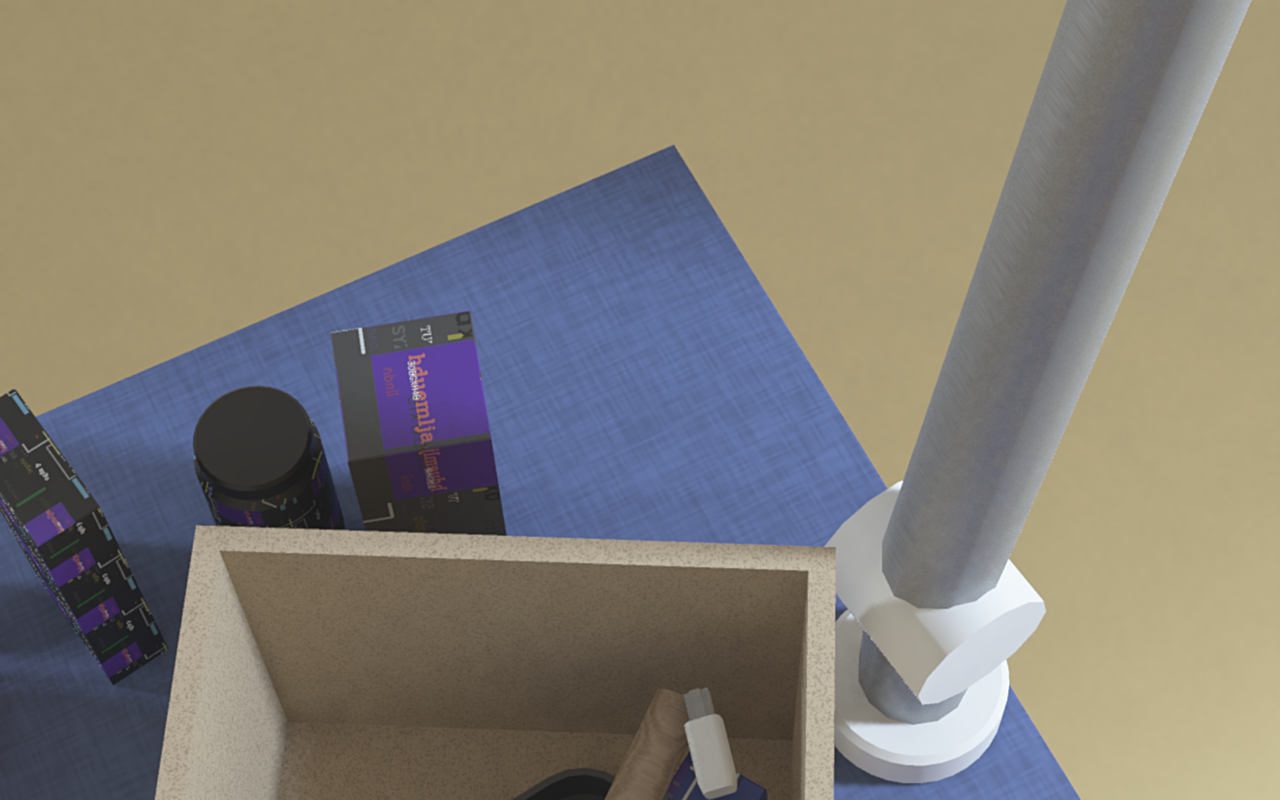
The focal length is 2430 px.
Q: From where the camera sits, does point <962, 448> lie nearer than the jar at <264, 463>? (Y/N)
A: Y
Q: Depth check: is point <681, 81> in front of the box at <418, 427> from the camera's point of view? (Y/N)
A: N
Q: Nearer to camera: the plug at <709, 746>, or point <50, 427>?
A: the plug at <709, 746>
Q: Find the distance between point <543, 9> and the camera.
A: 2.63 metres
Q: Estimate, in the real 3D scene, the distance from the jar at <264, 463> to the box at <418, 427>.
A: 0.12 metres
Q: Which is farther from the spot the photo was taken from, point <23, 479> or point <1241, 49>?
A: point <1241, 49>
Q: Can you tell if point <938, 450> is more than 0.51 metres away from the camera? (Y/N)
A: Y
